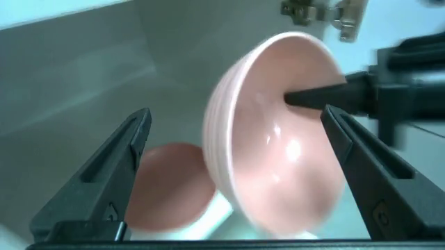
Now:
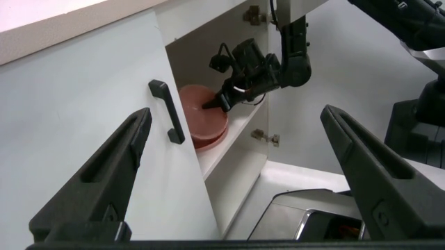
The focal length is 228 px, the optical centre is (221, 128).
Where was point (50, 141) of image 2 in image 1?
out of view
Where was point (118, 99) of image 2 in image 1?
out of view
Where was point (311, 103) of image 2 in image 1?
hidden
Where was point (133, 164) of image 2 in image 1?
on the gripper
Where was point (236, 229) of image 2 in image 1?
out of view
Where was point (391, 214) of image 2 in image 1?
on the gripper
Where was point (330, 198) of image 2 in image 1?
out of view
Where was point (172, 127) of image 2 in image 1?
out of view
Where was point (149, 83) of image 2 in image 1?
out of view
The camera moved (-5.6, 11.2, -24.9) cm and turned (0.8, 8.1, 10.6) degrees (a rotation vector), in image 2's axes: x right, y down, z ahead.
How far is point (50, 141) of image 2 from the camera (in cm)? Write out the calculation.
Same point in image 1: out of view, so can't triangulate
Depth ≈ 18.6 cm
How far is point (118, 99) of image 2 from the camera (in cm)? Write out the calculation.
Same point in image 1: out of view, so can't triangulate
Depth ≈ 23.3 cm
